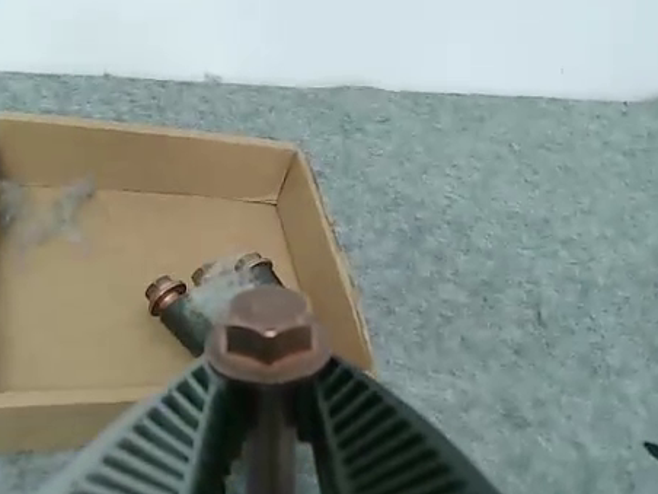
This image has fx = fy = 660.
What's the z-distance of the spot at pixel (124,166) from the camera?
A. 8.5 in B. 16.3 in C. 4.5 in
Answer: B
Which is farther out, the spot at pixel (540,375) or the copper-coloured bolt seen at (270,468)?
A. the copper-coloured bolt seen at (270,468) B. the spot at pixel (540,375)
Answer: B
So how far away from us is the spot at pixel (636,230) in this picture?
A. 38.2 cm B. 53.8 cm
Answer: B
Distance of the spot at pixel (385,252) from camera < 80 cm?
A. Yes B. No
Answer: A
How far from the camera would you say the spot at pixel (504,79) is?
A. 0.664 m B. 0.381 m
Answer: A
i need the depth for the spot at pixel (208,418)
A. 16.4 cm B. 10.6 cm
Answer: B
